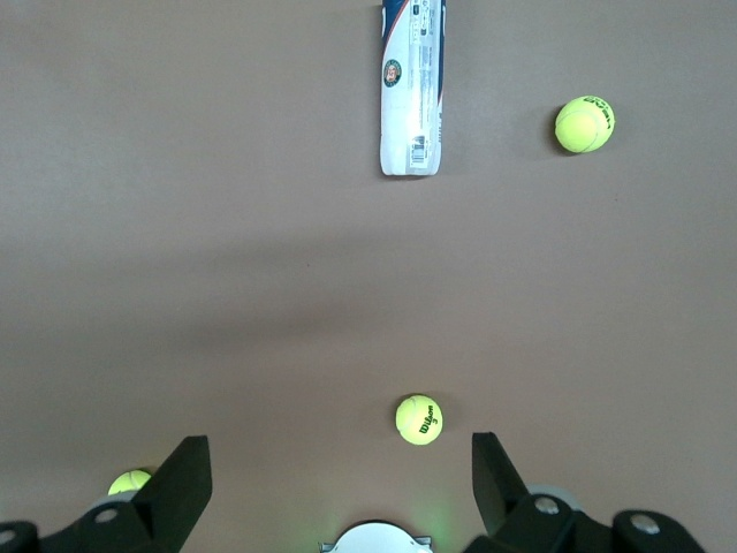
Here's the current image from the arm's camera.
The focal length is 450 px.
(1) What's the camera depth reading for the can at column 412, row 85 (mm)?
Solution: Approx. 507 millimeters
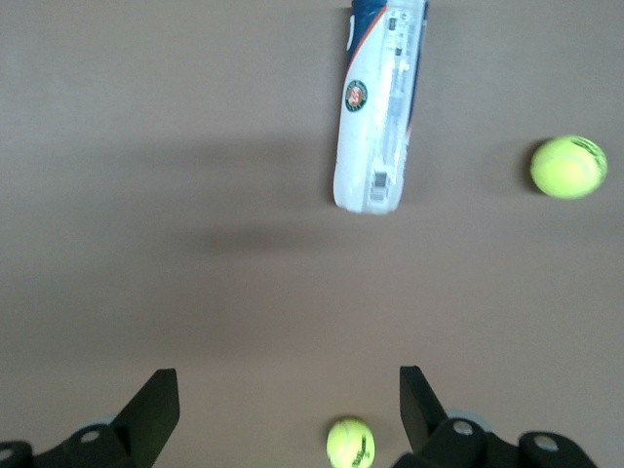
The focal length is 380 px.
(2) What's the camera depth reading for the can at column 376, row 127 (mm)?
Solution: Approx. 363 millimeters
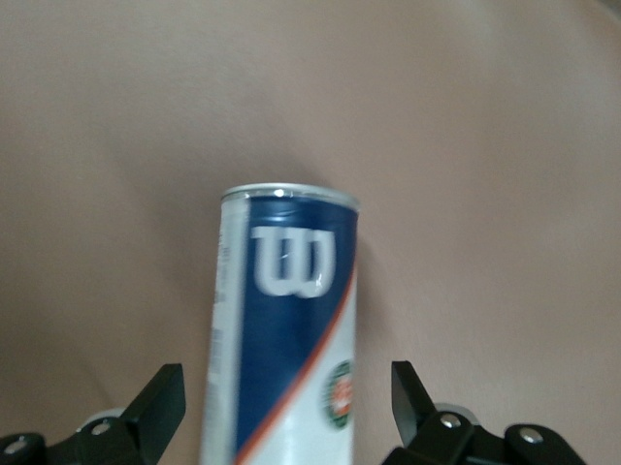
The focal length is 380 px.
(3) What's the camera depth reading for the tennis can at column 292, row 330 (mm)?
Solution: Approx. 152 millimeters
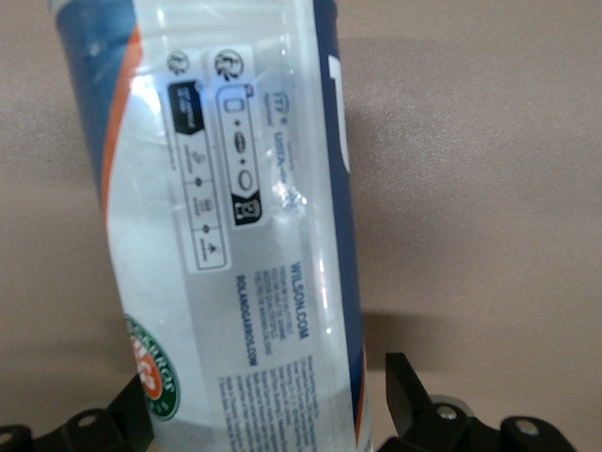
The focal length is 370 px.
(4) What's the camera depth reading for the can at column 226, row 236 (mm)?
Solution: Approx. 82 millimeters
